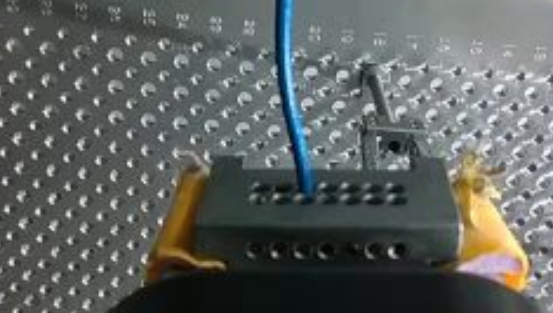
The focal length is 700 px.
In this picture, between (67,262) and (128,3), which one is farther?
(67,262)

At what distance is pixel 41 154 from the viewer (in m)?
0.469

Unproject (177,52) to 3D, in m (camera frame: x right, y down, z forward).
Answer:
(-0.060, -0.063, 0.437)

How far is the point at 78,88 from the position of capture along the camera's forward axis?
1.473 feet

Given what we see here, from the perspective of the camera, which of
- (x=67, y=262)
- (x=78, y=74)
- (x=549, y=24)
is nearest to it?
(x=549, y=24)

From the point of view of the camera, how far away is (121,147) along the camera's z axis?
46.3 centimetres

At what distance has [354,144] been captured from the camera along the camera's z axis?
17.87 inches

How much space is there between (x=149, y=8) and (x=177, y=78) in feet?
0.149

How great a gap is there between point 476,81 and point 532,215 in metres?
0.104

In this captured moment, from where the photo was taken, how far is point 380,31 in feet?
1.396

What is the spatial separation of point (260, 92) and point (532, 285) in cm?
23.6

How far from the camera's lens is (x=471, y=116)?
0.443 meters

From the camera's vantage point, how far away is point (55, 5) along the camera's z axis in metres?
0.430

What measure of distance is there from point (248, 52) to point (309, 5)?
0.047 metres

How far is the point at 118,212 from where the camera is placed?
0.480 metres

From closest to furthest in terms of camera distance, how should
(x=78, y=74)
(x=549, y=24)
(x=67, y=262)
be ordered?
(x=549, y=24) → (x=78, y=74) → (x=67, y=262)

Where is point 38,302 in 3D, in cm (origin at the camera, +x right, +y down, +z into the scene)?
(-16.6, 10.2, 50.9)

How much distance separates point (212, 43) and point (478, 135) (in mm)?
179

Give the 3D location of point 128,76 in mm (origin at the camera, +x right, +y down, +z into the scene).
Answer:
(-92, -50, 445)

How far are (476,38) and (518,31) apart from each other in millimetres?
26

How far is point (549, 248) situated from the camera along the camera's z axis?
18.68 inches

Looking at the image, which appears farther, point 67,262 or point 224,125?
point 67,262

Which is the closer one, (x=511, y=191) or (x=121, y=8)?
(x=121, y=8)
